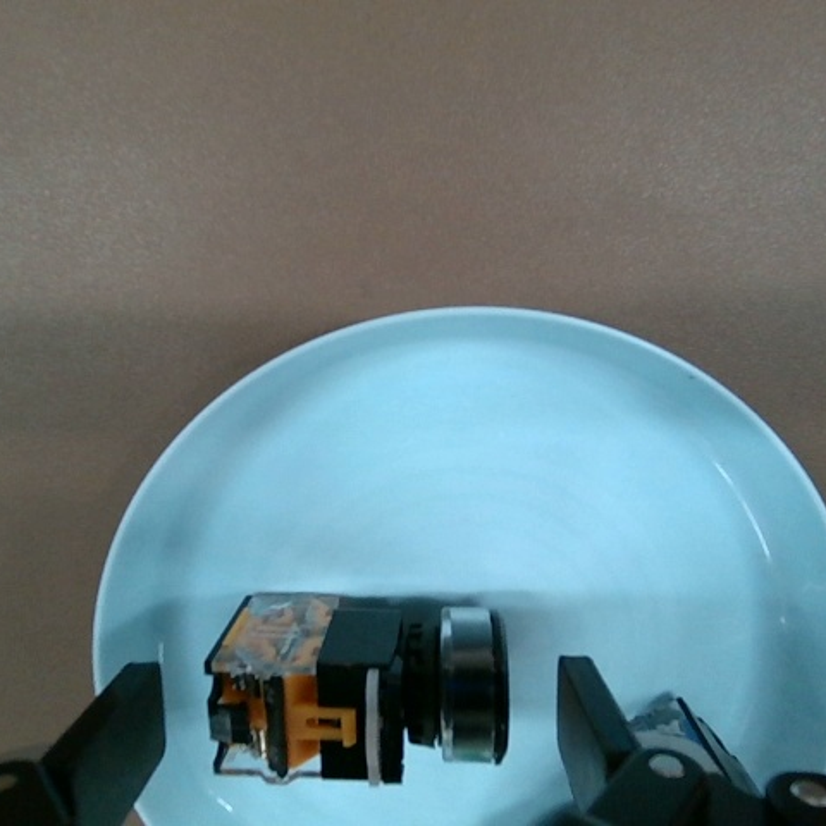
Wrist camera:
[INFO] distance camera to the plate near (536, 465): 167 millimeters
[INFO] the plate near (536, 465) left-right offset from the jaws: Right by 43 millimeters
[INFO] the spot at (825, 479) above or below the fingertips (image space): Above
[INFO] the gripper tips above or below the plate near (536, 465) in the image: Below
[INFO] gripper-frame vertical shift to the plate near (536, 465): Up by 50 millimeters
